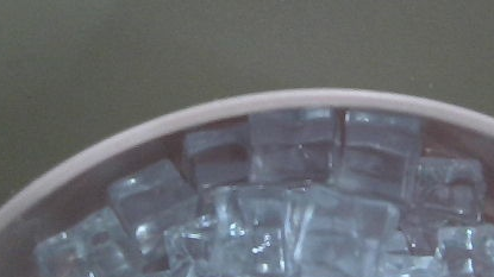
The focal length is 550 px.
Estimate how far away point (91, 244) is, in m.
0.165
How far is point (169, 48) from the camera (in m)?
0.205
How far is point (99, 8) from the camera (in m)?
0.202
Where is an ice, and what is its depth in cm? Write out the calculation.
Pixel: (294, 142)
Edge pixels: (252, 146), (337, 144)
Size in the image = sqrt((337 - 252)^2 + (146 - 144)^2) = 85 px
Real size: about 2.5 cm
Distance from the camera = focal length * real size / size in the image = 550 * 2.5 / 85 = 16.2 cm
